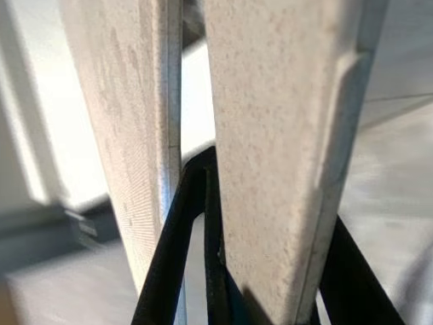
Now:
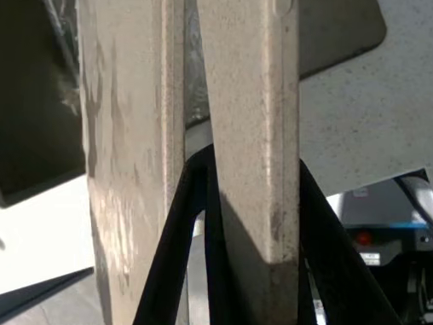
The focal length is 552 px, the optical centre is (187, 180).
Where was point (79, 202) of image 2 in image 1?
[202, 88]
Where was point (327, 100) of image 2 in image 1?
out of view
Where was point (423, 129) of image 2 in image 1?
out of view
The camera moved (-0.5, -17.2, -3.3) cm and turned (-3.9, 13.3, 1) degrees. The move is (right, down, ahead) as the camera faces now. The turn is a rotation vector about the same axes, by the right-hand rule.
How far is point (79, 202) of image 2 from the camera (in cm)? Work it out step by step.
Match in image 1: (202, 88)
Lens distortion: small
With the camera's turn undone = (202, 88) rotated by (3.9, -13.3, -1) degrees = (69, 47)
Disparity in y = 47 - 202 = -155 px
Pixels from centre = 47 - 180 = -133 px
Depth = (focal length * move down - pixels from centre * move ahead) / disparity = (552 * (-17.2) - (-133) * (-3.3)) / (-155) = (-9494.4 - 438.9) / (-155) = -9933.3 / (-155) = 64.1 cm
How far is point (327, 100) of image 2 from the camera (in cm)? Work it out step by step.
Match in image 1: out of view, so can't triangulate
Depth by eye: about 45.8 cm
